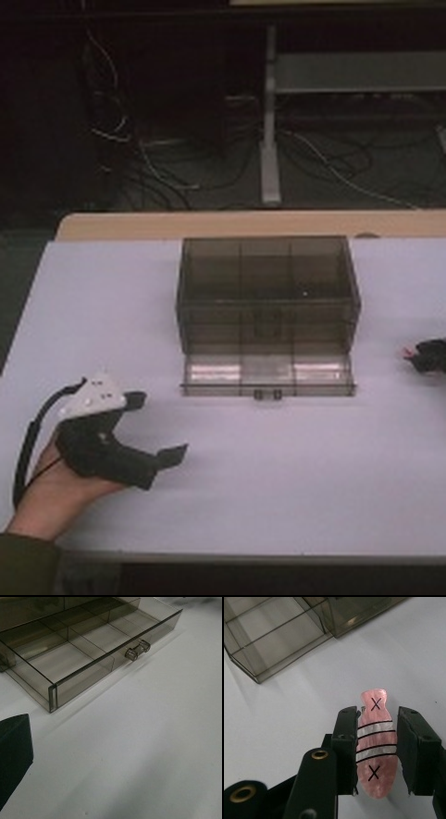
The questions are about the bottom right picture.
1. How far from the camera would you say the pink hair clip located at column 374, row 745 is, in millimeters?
86 mm
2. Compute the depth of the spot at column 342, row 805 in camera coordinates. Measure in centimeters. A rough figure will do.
11 cm
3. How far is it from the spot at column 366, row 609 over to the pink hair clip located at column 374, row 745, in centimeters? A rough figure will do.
12 cm
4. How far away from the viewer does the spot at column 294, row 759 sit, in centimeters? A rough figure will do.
13 cm
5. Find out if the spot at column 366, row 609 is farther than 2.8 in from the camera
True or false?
true
